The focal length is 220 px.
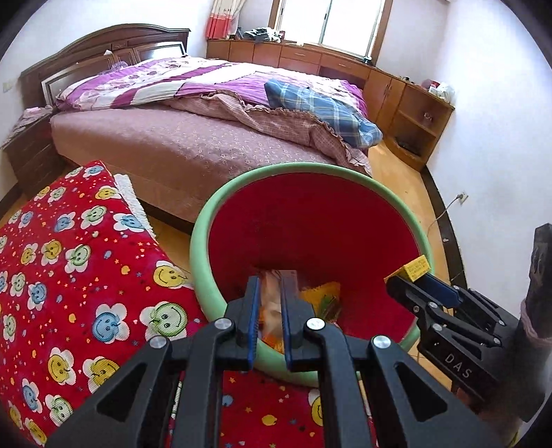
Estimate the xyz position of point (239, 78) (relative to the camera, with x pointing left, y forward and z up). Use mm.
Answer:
(208, 1021, 846)

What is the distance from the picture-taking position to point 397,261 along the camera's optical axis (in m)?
0.238

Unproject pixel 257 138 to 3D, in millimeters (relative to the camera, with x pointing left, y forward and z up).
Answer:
(50, 553, 235)

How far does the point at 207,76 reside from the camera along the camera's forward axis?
1.022 metres

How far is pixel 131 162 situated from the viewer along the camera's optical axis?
60.7 cm

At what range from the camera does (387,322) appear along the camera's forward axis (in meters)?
0.207

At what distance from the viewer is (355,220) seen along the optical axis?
288 millimetres

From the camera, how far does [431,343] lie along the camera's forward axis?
0.084 m

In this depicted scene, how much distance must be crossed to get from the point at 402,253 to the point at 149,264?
0.273 metres

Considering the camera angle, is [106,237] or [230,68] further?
[230,68]

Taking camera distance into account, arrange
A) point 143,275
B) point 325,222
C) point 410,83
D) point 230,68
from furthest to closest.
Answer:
point 410,83 → point 230,68 → point 325,222 → point 143,275

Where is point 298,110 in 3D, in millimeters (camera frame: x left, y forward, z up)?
(-57, 490, 288)

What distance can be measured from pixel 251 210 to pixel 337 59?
8.929ft

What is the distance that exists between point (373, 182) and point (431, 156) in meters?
2.046

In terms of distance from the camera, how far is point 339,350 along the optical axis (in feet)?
0.204

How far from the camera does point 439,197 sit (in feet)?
4.332

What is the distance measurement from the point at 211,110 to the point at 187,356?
2.347 feet

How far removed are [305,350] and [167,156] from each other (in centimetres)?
62.8

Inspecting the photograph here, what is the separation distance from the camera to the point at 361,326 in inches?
10.47

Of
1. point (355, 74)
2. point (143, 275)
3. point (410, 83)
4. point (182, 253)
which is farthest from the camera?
point (355, 74)

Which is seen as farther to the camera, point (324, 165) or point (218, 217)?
point (324, 165)

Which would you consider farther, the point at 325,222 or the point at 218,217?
the point at 325,222

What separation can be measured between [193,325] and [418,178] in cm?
215.5
